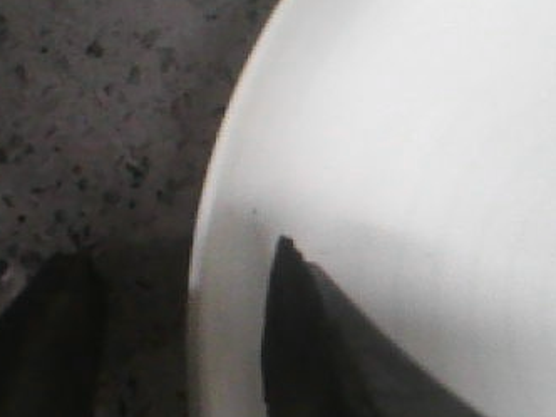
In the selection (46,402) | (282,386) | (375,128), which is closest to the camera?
(46,402)

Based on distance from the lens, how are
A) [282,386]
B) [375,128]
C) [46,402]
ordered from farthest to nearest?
[375,128], [282,386], [46,402]

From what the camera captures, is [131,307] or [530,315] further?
[530,315]

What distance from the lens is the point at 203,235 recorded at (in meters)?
0.123

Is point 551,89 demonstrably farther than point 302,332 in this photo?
Yes

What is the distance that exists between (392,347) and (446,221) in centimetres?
5.5

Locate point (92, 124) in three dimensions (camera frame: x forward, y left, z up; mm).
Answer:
(132, 30, 14)

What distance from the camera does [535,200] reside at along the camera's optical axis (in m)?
0.157

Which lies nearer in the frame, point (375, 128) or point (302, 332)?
point (302, 332)

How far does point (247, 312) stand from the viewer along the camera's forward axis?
13.1cm

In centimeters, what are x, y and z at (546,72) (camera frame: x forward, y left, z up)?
(15.7, -4.9, 2.5)

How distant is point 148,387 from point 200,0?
0.065m

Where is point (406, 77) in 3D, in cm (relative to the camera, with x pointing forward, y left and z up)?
(14.7, -2.2, 2.3)

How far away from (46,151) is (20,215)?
0.43 inches

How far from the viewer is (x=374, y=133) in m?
0.145

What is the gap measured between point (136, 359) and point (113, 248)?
1.8 centimetres

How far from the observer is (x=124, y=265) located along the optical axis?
0.437ft

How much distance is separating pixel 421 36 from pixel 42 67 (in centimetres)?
6.6

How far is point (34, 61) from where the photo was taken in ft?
0.422

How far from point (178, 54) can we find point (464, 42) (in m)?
0.052

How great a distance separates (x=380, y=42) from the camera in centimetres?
14.4

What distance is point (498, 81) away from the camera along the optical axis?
154mm

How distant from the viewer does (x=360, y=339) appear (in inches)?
3.90
